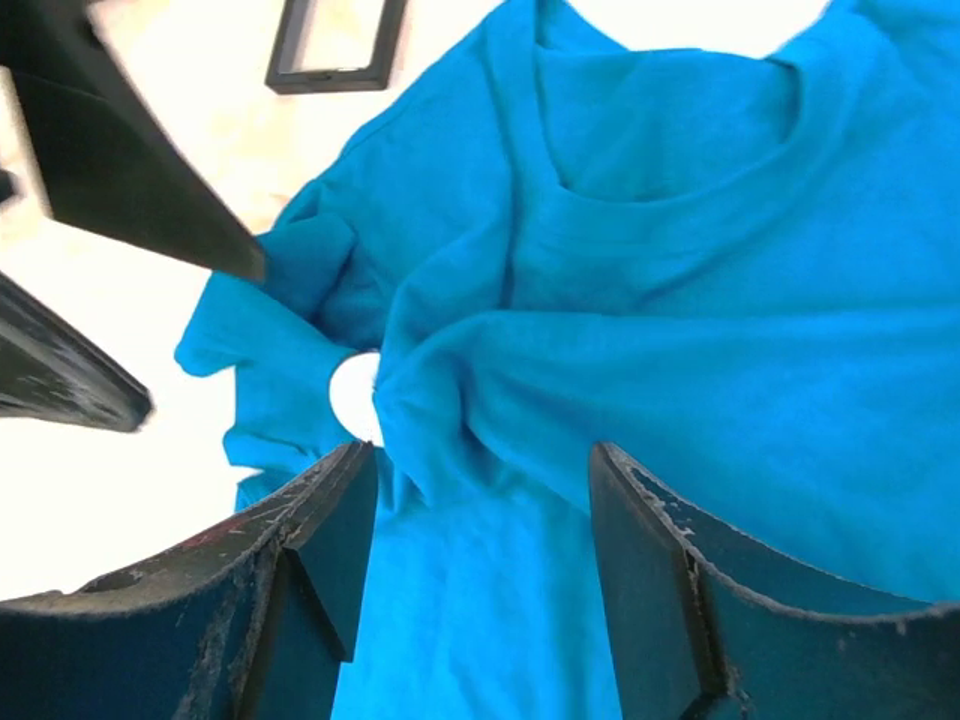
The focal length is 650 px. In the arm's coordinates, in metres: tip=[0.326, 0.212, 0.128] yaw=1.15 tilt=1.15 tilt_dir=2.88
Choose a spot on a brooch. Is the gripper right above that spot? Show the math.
Brooch: at (354, 393)
Where the gripper would land: (567, 484)
Gap right in the picture ≈ -0.075 m
Gap up in the picture ≈ 0.033 m
Picture right, in the arm's axes = (cos(yaw), sin(yaw)) = (cos(1.15), sin(1.15)) = (0.408, 0.913)
Picture up, in the arm's axes = (-sin(yaw), cos(yaw)) = (-0.913, 0.408)
Move = gap right * picture right + gap up * picture up = -0.075 * (0.408, 0.913) + 0.033 * (-0.913, 0.408) = (-0.061, -0.055) m
Goal = tip + move = (0.326, 0.212) + (-0.061, -0.055) = (0.265, 0.157) m
Distance to move = sqrt((-0.061)^2 + (-0.055)^2) = 0.082 m
Lined up (within 0.02 m)? 0.082 >= 0.02, so no
